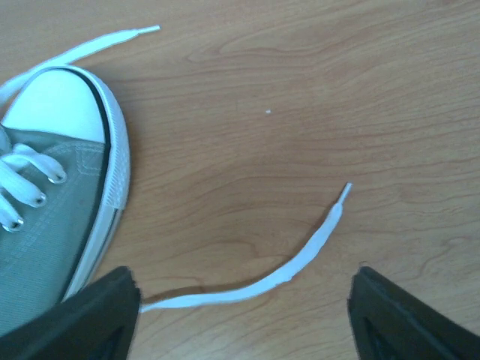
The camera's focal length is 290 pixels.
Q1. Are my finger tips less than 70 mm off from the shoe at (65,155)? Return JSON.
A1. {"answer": false}

